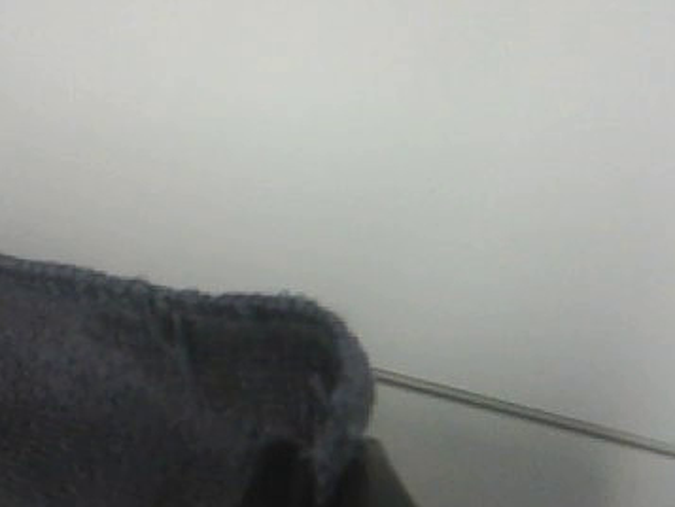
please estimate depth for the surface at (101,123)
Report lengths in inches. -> around 12.2 inches
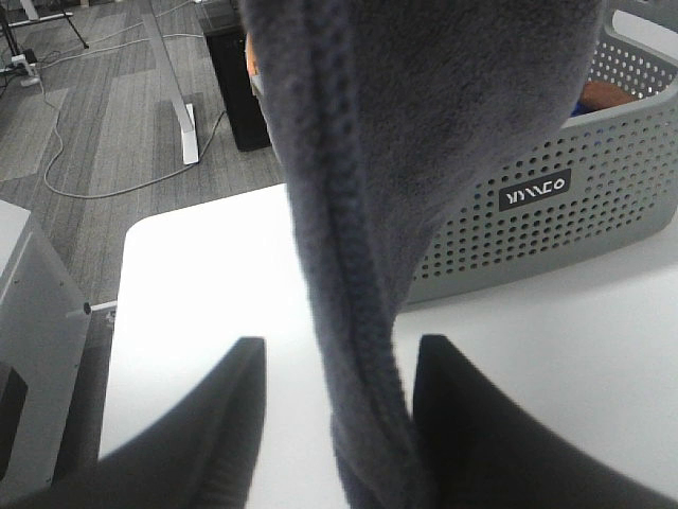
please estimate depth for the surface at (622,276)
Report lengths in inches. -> around 18.6 inches
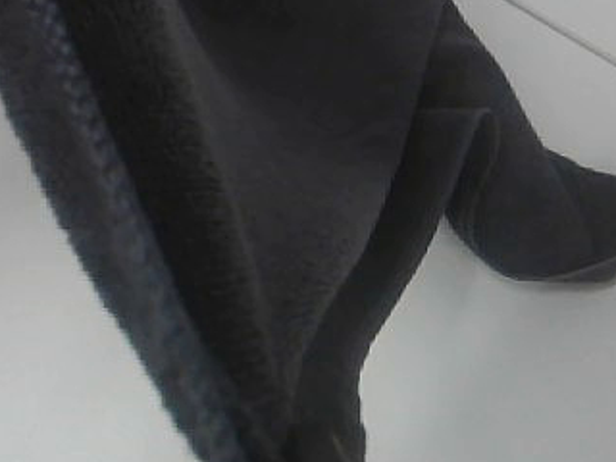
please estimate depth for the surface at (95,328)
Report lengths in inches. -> around 18.3 inches
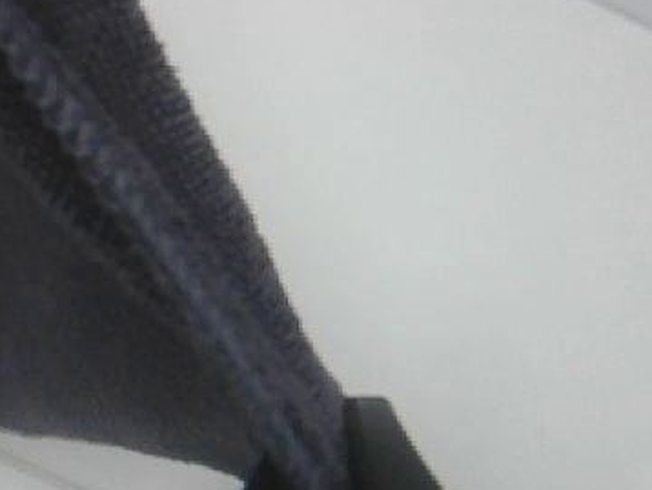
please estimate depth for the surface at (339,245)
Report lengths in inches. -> around 18.3 inches
